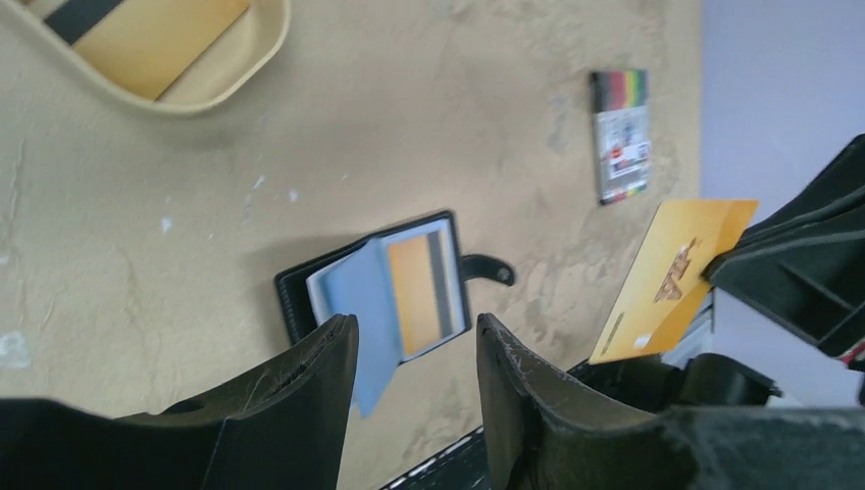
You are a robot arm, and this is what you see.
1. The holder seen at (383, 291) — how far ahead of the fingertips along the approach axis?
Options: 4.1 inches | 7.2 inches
4.1 inches
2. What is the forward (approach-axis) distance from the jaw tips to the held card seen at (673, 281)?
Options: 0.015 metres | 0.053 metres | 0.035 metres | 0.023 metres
0.035 metres
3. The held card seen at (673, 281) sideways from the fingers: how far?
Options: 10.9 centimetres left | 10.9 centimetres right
10.9 centimetres right
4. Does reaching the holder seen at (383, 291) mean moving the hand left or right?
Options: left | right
left
